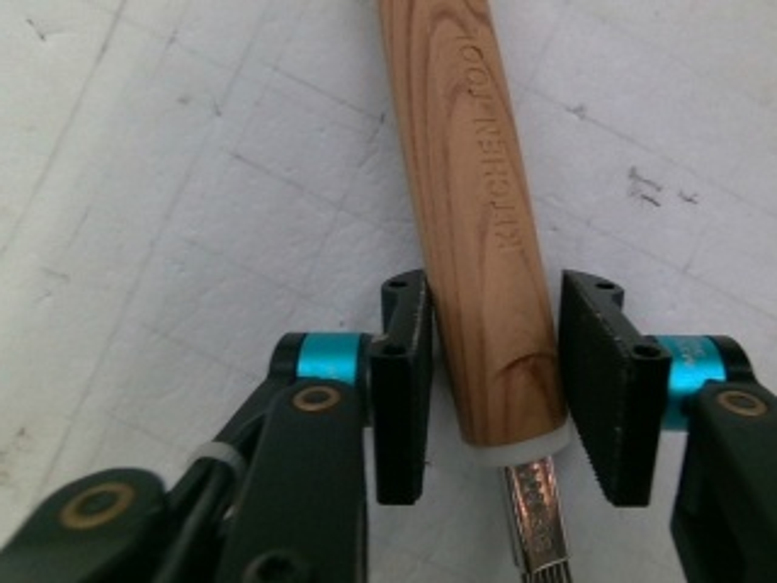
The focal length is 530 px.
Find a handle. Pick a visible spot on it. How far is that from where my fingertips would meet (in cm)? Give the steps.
Where the fingertips would meet: pixel (491, 326), depth ≈ 11.4 cm
Handle: pixel (455, 120), depth ≈ 7.9 cm
Forward = object depth - fingertip depth = 7.9 - 11.4 = -3.5 cm
Right of the fingertips ≈ -0.8 cm
Down from the fingertips ≈ -3.3 cm
Total distance = √(forward² + right² + down²) = √((-3.5)² + (-0.8)² + (-3.3)²) = 4.9 cm
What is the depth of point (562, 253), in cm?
11.0
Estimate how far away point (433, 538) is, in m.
0.111
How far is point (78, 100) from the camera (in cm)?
10.4
